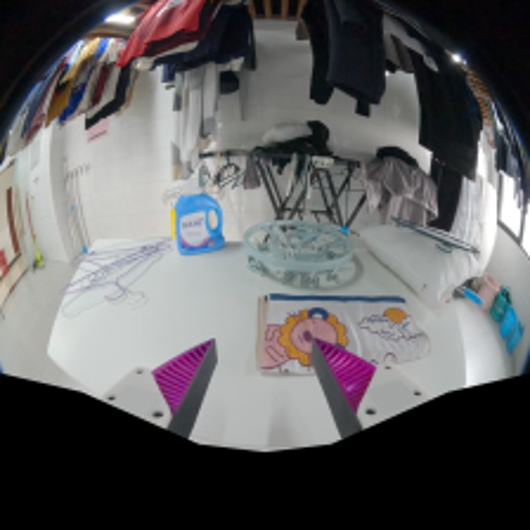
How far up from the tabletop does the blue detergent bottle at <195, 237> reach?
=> 17.1 centimeters
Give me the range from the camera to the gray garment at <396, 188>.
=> 92.9 centimeters
